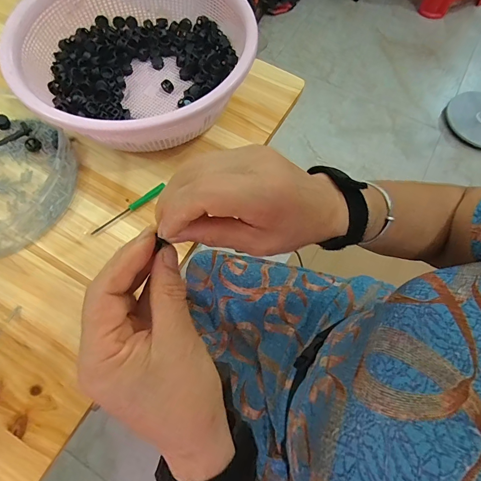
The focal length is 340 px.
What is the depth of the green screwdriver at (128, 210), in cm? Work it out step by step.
Opposite edges: (91, 235), (165, 184)
Actual size parallel to the image plane: about 10.6 cm
Size in pixels = sqrt((165 - 91)^2 + (235 - 184)^2) = 90 px
Distance from the camera = focal length * actual size / size in pixels = 340 * 10.6 / 90 = 40.0 cm
